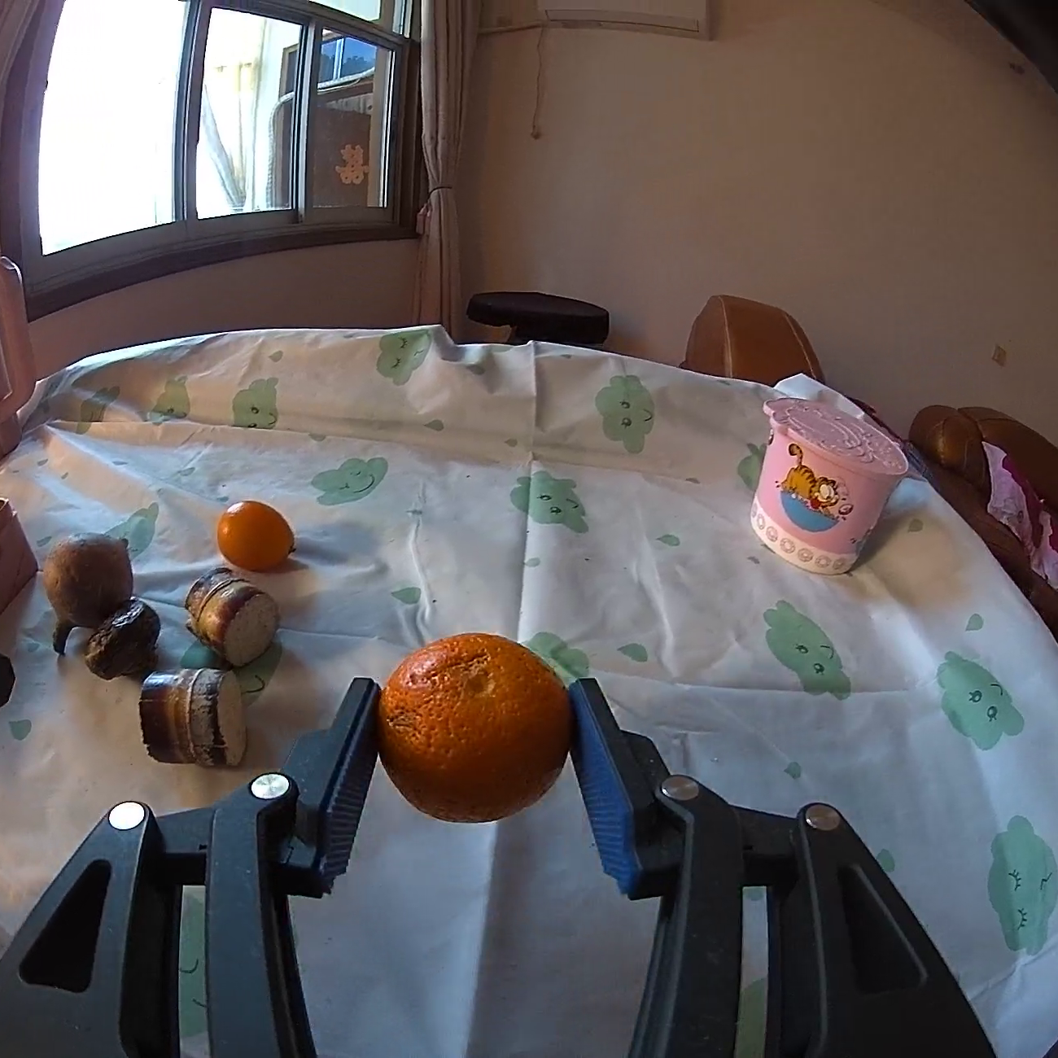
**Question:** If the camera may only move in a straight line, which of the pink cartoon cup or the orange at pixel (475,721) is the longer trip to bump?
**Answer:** the pink cartoon cup

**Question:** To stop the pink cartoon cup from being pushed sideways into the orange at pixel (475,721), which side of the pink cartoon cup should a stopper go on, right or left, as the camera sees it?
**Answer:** left

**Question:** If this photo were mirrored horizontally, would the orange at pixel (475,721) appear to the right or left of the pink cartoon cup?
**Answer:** right

